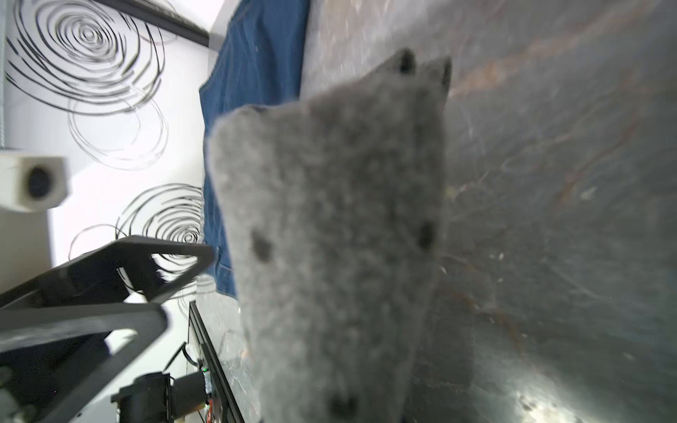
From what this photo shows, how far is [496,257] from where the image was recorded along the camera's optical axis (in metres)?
0.11

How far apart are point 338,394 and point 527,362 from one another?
8.6 centimetres

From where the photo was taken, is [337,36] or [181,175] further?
[181,175]

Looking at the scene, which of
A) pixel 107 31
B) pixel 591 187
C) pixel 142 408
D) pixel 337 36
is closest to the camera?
pixel 591 187

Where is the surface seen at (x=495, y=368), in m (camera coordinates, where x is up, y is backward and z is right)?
(-0.066, -0.107, 0.074)

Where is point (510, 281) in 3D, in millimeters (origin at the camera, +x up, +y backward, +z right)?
(-29, -104, 78)

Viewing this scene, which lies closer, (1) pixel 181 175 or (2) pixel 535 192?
(2) pixel 535 192

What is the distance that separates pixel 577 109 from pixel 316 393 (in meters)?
0.13

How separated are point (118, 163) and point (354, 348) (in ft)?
2.67

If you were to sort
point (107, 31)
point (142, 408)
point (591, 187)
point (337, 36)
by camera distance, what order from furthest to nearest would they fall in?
1. point (107, 31)
2. point (142, 408)
3. point (337, 36)
4. point (591, 187)

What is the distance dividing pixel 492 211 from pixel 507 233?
11mm

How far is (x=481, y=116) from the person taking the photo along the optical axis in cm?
11.5

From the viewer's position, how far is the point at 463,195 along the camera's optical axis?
12.1 cm

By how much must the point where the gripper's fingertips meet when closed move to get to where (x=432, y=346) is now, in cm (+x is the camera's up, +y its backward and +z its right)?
(-1.9, -3.5, 5.4)

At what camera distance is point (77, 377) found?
4.50 inches

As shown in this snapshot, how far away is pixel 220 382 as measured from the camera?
45.4cm

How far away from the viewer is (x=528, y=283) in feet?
0.33

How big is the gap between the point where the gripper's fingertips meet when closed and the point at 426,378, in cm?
7.4

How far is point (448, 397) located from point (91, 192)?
2.733 feet

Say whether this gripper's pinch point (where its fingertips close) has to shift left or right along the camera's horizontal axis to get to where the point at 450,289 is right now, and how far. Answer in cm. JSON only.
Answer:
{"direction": "right", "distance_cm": 6.1}

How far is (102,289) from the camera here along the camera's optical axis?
7.07 inches

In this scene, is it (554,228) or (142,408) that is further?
(142,408)

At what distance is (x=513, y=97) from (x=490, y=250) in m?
0.07

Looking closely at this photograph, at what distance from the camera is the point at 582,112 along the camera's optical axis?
0.09m

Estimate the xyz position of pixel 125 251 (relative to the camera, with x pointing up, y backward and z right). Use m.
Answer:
(-0.032, -0.204, -0.178)

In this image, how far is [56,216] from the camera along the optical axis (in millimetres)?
565

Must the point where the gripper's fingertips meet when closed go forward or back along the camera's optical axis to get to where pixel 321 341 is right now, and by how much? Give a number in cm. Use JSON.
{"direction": "back", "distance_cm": 2.4}
